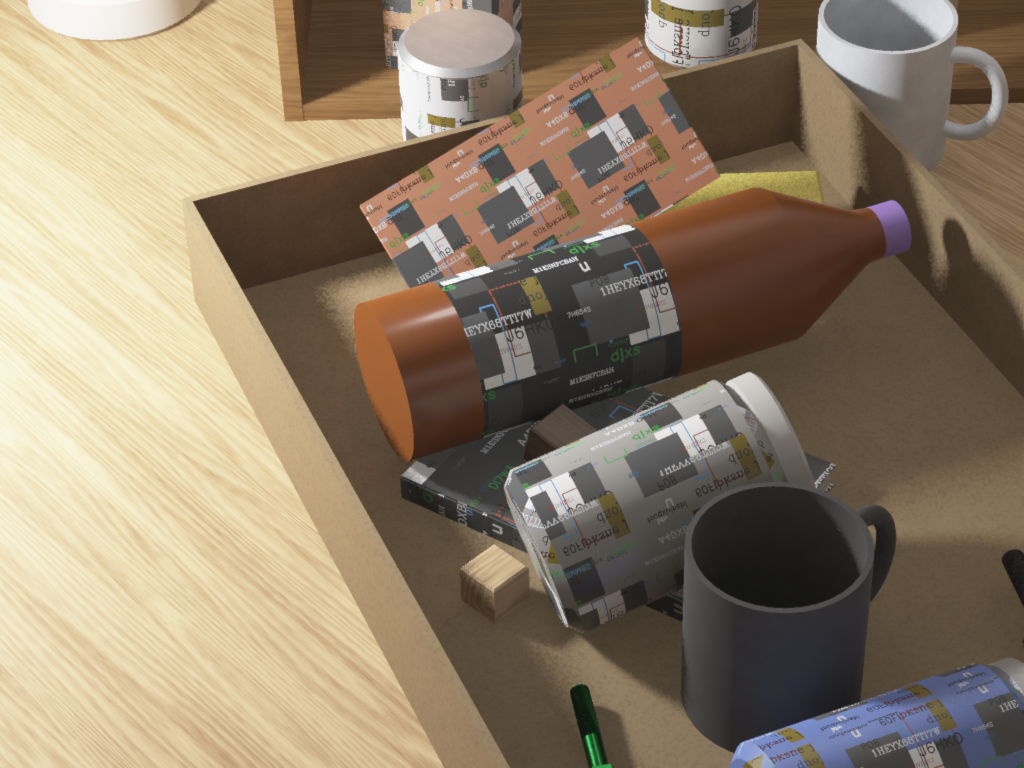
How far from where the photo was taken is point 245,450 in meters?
1.405

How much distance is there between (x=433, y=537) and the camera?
4.410 feet

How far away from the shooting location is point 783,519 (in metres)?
1.234

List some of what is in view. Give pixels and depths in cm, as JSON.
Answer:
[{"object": "jar", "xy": [645, 494], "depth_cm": 123.3}, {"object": "mug", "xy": [777, 566], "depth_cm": 125.5}]

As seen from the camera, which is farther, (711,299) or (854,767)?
(711,299)

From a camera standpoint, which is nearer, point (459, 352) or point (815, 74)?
point (459, 352)

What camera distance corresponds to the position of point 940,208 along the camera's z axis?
145.0 cm

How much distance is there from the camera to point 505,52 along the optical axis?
1.505 m

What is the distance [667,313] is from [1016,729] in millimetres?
319

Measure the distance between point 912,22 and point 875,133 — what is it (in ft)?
0.417

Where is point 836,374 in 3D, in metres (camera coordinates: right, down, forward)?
(0.183, -0.005, 1.438)

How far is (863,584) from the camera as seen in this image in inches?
46.15

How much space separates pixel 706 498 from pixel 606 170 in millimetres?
265

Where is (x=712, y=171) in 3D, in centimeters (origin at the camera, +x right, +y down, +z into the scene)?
(11.3, -12.0, 143.3)

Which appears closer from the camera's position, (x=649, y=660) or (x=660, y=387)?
(x=649, y=660)

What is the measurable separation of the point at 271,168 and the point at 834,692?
582 millimetres

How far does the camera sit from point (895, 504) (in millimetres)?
1355

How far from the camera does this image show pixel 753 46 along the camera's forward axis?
1669 millimetres
